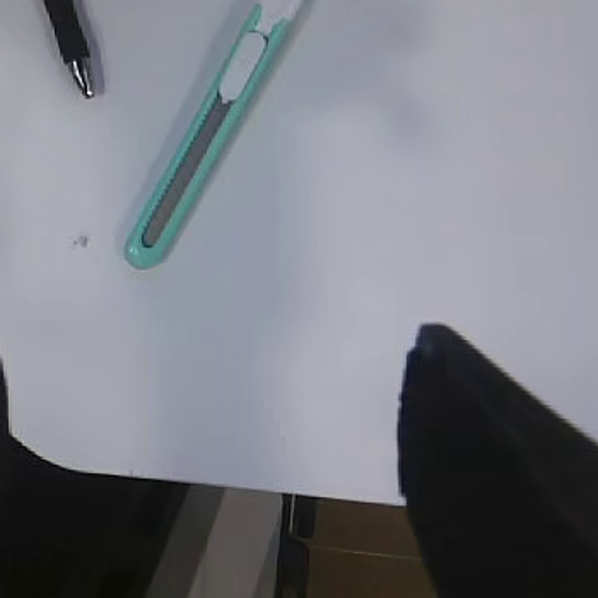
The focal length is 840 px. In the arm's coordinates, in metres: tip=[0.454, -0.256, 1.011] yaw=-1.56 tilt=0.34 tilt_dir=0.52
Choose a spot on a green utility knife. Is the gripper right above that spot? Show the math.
Green utility knife: pixel (216, 123)
Spot straight below the gripper: (283, 169)
Gap right in the picture: about -0.026 m
Gap up in the picture: about 0.018 m
Picture right, in the arm's axes = (cos(yaw), sin(yaw)) = (cos(-1.56), sin(-1.56)) = (0.011, -1.000)
Picture up, in the arm's axes = (-sin(yaw), cos(yaw)) = (1.000, 0.011)
Move = gap right * picture right + gap up * picture up = -0.026 * (0.011, -1.000) + 0.018 * (1.000, 0.011) = (0.018, 0.026) m
Target = tip + move = (0.454, -0.256) + (0.018, 0.026) = (0.472, -0.230) m
Distance to move = sqrt(0.018^2 + 0.026^2) = 0.032 m
Lined up (within 0.02 m)? 0.032 >= 0.02, so no
